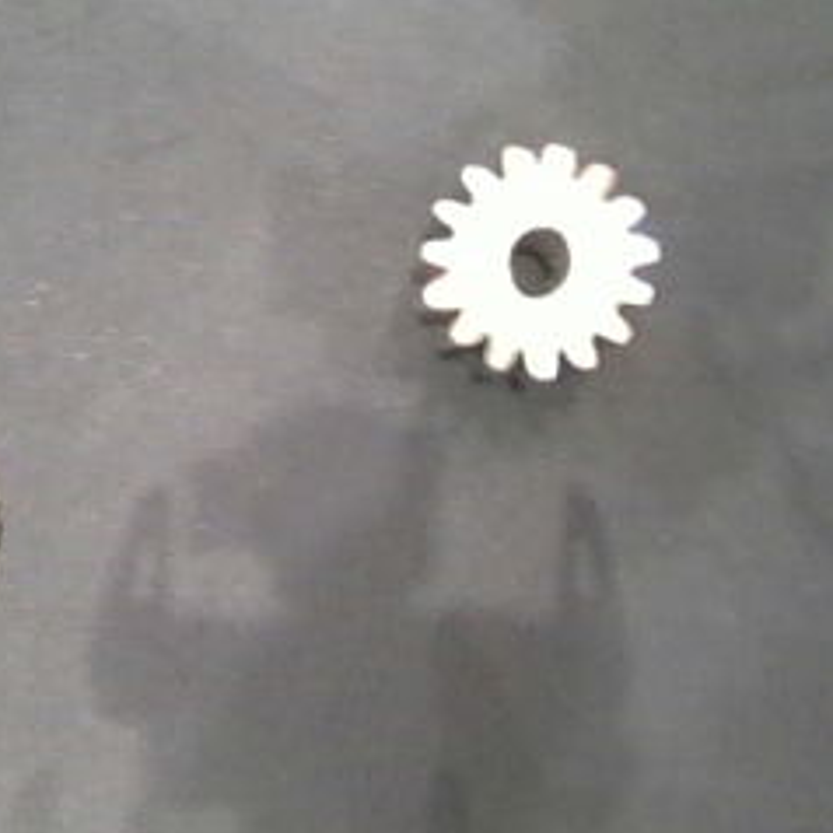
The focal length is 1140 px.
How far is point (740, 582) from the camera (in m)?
0.286
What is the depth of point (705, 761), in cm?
29.0
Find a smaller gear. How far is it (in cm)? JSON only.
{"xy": [544, 215], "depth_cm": 24.6}
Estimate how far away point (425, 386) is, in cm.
28.0
